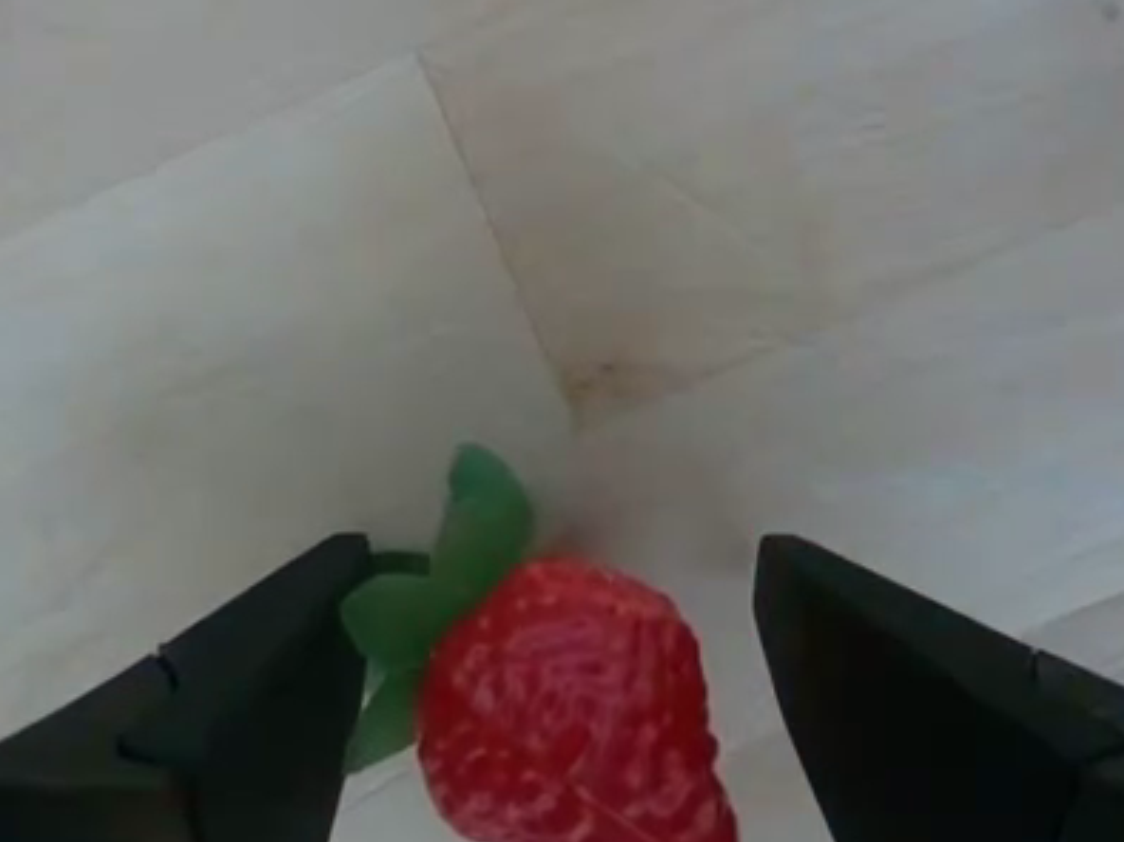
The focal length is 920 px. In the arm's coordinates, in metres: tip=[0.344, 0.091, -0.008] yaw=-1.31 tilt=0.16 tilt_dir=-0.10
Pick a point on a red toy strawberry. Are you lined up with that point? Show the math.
Red toy strawberry: pixel (576, 732)
Where the gripper would land: (567, 584)
Error right in the image ≈ -0.003 m
Error up in the image ≈ -0.006 m
Image right, in the arm's axes = (cos(yaw), sin(yaw)) = (cos(-1.31), sin(-1.31)) = (0.258, -0.966)
Image up, in the arm's axes = (-sin(yaw), cos(yaw)) = (0.966, 0.258)
Move = error right * image right + error up * image up = -0.003 * (0.258, -0.966) + (-0.006) * (0.966, 0.258) = (-0.007, 0.001) m
Goal = tip + move = (0.344, 0.091) + (-0.007, 0.001) = (0.337, 0.092) m
Length of the move = sqrt((-0.007)^2 + 0.001^2) = 0.007 m
Lined up (within 0.02 m)? 0.007 < 0.02, so yes
